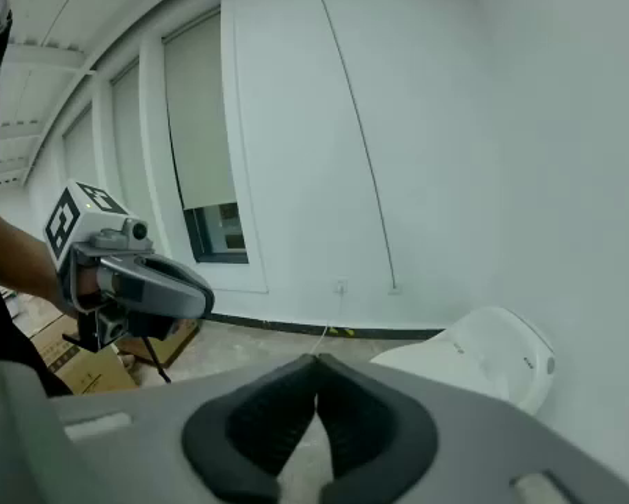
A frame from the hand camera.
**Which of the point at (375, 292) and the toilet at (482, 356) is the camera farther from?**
the point at (375, 292)

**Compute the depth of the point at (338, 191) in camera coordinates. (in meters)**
1.168 m

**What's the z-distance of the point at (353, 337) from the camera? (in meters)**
1.438 m

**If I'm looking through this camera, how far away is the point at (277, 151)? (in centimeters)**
117.2 cm

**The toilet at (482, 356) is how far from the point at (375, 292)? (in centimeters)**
76.6 cm

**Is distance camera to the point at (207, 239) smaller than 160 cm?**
no

